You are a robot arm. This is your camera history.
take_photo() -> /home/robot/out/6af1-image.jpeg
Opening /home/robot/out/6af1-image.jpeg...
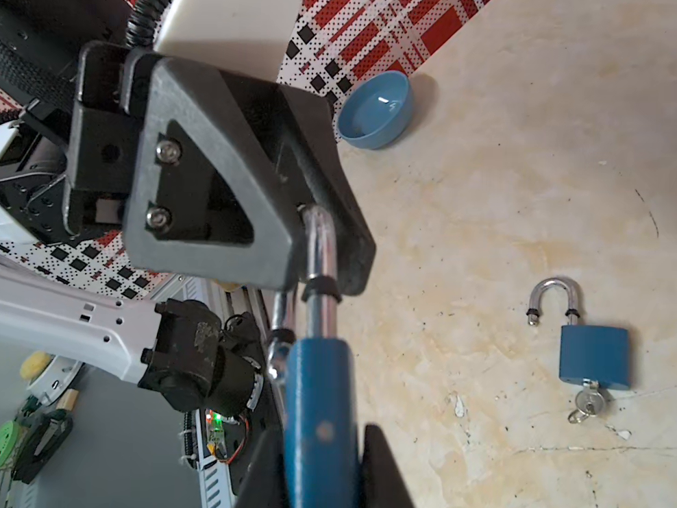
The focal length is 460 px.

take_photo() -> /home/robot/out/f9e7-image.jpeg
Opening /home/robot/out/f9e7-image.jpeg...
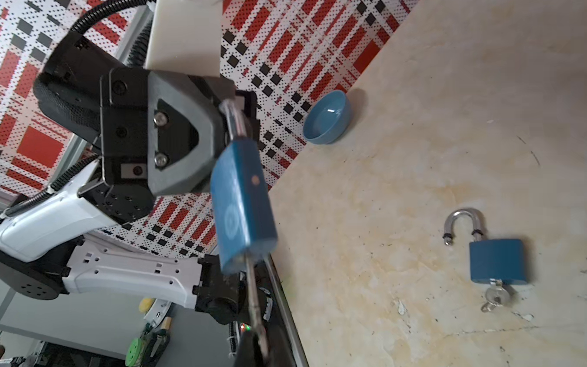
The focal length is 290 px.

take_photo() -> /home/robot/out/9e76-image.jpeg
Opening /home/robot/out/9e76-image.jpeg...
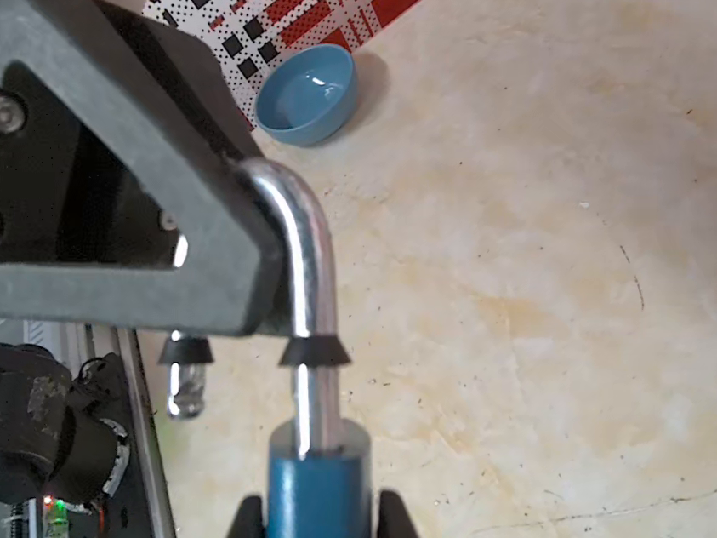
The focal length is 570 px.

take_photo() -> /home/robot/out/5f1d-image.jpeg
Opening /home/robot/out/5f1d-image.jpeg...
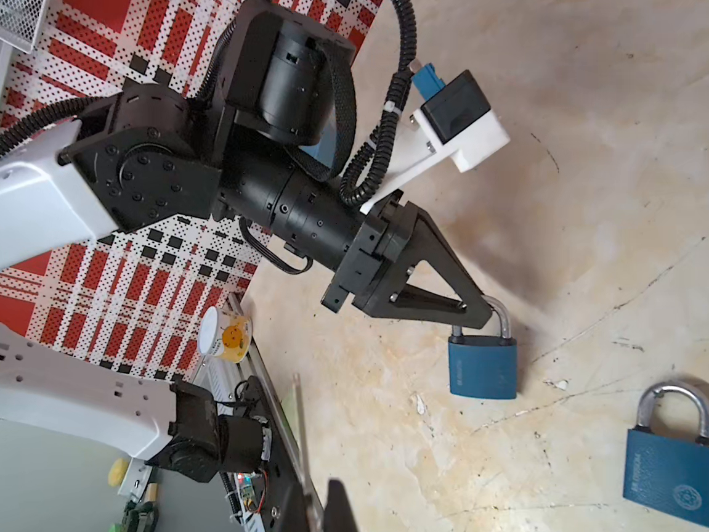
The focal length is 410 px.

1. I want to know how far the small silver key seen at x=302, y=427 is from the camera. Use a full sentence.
The camera is separated from the small silver key seen at x=302, y=427 by 42.2 centimeters.
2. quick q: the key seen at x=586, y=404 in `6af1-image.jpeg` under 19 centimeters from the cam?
No.
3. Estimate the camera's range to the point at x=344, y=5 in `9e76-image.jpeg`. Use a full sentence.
Relative to the camera, the point at x=344, y=5 in `9e76-image.jpeg` sits at a depth of 67.2 centimeters.
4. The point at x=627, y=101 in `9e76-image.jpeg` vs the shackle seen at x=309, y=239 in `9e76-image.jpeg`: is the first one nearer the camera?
No.
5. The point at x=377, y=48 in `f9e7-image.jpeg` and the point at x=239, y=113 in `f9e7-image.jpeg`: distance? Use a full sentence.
From the point at x=377, y=48 in `f9e7-image.jpeg` to the point at x=239, y=113 in `f9e7-image.jpeg` it is 71.1 centimeters.
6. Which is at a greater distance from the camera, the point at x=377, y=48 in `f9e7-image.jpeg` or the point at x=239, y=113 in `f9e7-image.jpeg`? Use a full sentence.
Of the point at x=377, y=48 in `f9e7-image.jpeg` and the point at x=239, y=113 in `f9e7-image.jpeg`, the one with the larger depth is the point at x=377, y=48 in `f9e7-image.jpeg`.
